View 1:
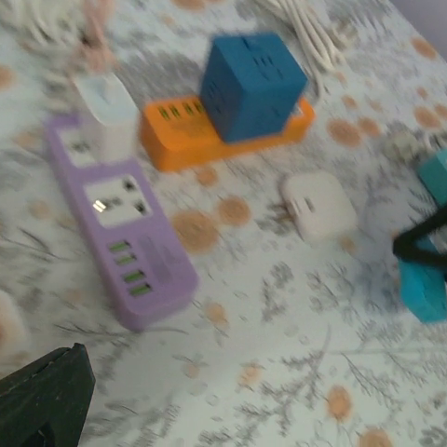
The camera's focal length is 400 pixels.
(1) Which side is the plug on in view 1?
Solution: Left
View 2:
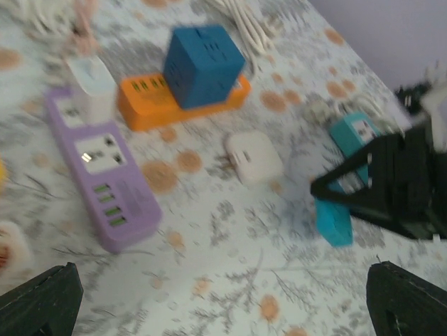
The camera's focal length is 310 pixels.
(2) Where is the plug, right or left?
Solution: Left
